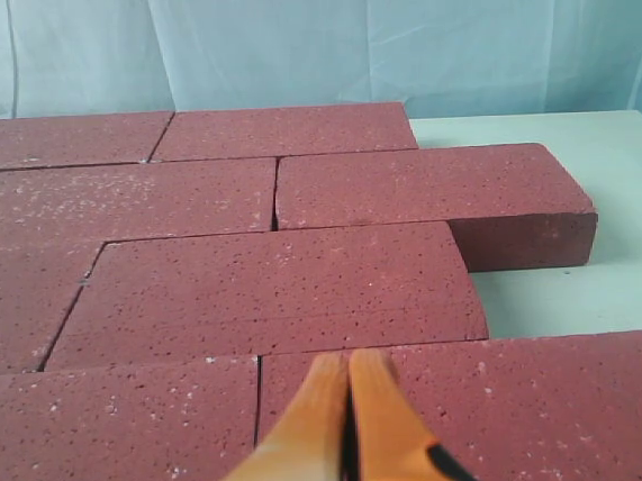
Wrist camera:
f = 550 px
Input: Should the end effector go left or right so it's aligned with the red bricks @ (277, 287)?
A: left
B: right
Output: A
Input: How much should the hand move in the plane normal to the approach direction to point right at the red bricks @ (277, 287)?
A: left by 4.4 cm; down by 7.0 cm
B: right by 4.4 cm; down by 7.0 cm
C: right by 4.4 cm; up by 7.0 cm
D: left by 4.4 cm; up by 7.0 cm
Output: A
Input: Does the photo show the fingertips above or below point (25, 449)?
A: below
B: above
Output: B
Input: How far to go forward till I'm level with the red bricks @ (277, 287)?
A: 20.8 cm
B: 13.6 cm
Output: A
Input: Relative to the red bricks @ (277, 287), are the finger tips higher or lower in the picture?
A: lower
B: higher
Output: A
